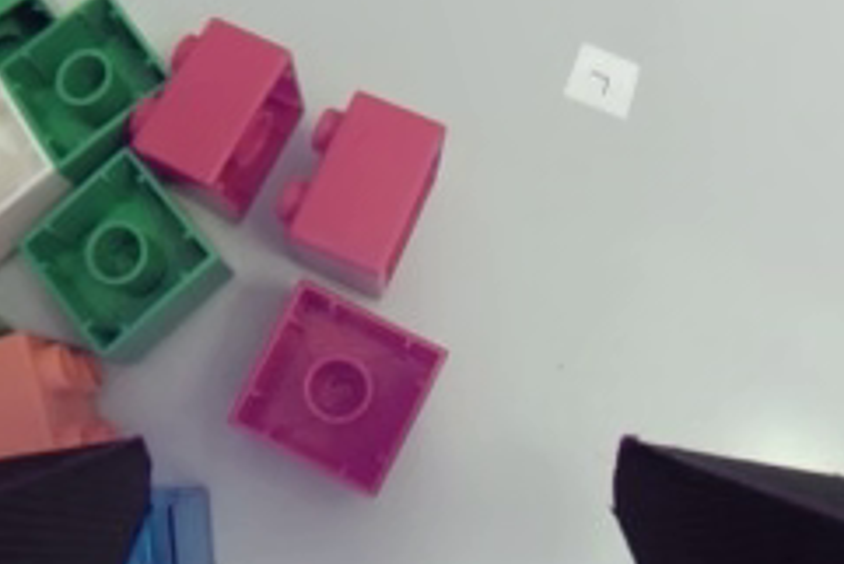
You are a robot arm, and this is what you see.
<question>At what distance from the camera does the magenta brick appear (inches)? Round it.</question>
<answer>Around 6 inches.</answer>
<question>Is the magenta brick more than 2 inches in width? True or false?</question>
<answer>False.</answer>
